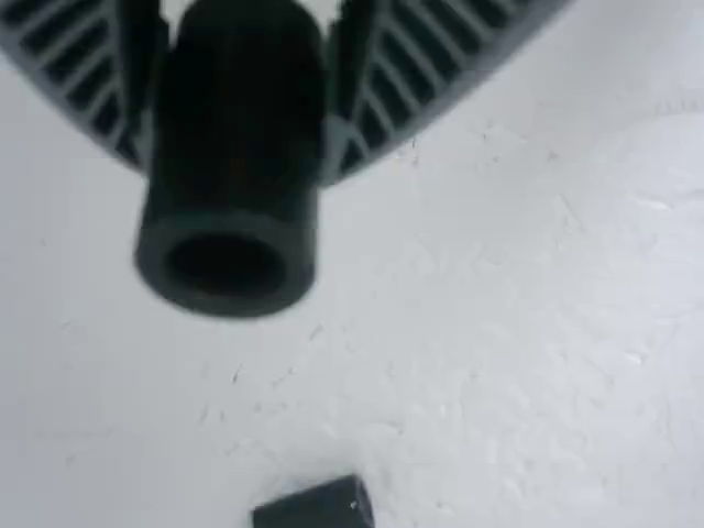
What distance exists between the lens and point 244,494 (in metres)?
0.272

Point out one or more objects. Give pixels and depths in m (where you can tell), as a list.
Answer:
- black sleeve [232, 210]
- spare sleeve [312, 508]: 0.264 m

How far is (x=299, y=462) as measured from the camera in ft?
0.907

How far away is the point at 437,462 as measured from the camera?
27.6cm

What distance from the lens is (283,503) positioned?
0.268 meters

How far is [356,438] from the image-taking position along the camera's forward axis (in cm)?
28.0

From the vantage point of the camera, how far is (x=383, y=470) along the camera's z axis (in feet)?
0.904

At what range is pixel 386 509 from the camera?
0.887 ft

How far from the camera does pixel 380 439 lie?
280 mm
